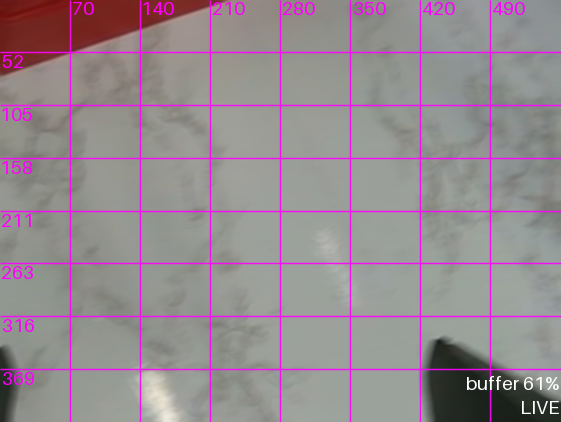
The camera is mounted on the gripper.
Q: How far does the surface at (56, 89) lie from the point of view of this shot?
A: 375 millimeters.
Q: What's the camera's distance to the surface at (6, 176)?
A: 351 millimeters.
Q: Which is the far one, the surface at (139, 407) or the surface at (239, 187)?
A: The surface at (239, 187).
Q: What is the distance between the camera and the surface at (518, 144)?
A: 505 millimeters.
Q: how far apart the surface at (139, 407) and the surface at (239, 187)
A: 131 millimeters.
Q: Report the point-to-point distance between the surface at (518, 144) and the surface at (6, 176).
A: 331 millimeters.
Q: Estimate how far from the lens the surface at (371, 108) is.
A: 459 millimeters.
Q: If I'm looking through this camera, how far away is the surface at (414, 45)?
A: 489 millimeters.
